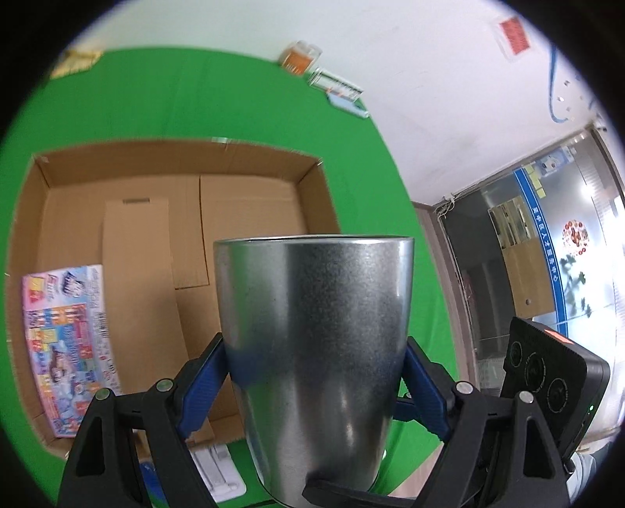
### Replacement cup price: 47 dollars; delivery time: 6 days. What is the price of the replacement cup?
47 dollars

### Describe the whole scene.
A gripper with black and blue fingers is holding a shiny metal cup in front of a green table. An open cardboard box on the table has a colorful package inside, and a few small items sit near the far edge. A white wall and a glass partition are in the background.

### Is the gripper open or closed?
It is partly open, with its fingers around a metal cup.

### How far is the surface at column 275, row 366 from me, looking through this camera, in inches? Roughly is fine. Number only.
3

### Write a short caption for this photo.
Metal cup held above a green table

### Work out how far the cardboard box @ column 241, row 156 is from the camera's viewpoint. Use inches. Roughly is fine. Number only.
11

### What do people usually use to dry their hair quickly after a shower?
A hair dryer

